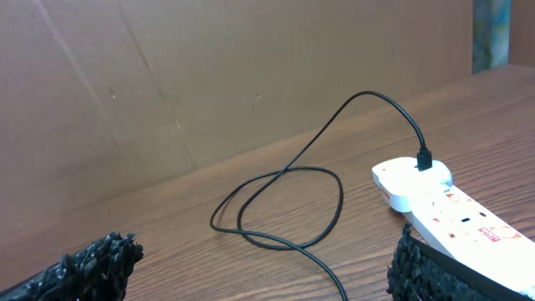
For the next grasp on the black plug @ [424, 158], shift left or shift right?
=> right
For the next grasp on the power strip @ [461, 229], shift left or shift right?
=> right
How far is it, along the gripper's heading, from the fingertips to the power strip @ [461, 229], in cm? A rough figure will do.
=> 13 cm
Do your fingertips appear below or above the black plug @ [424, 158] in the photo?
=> below
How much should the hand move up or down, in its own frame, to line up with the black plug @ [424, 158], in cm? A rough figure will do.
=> down by 6 cm
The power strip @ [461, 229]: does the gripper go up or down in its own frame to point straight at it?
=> down
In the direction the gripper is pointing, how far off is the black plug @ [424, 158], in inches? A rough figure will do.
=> 7 in
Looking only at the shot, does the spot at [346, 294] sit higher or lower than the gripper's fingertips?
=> lower
